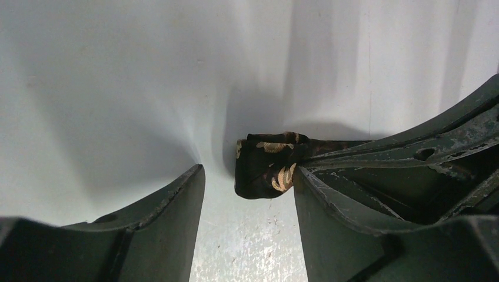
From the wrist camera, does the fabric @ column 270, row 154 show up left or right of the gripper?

right

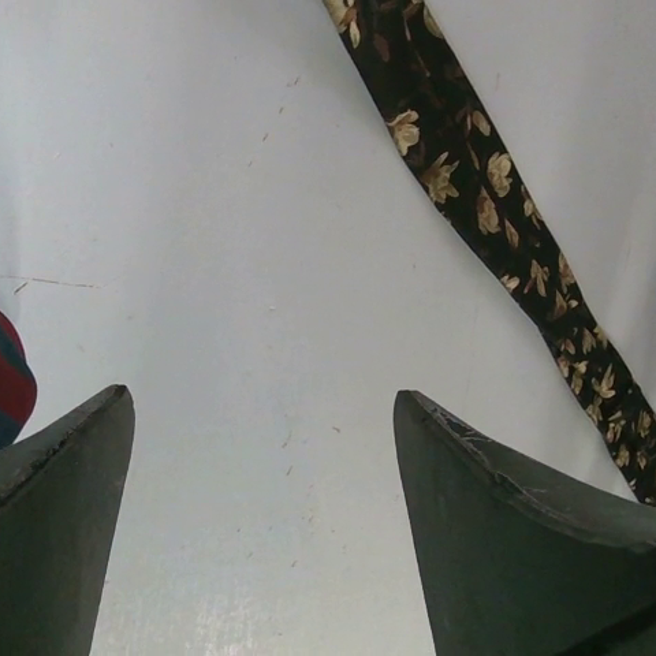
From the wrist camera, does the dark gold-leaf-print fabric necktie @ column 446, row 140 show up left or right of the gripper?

right

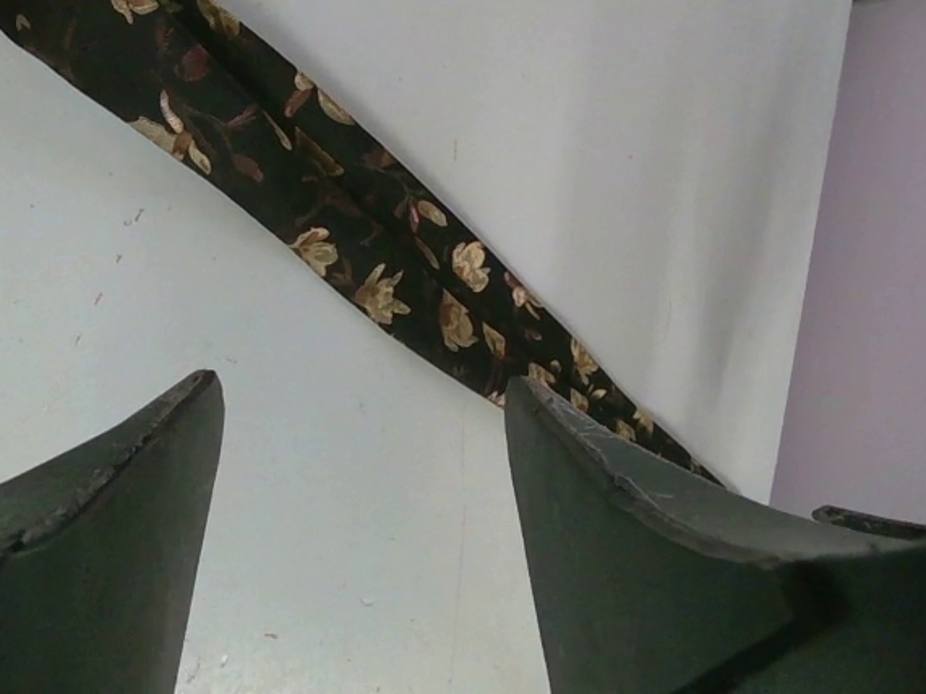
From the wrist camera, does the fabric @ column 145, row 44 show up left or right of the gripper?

left

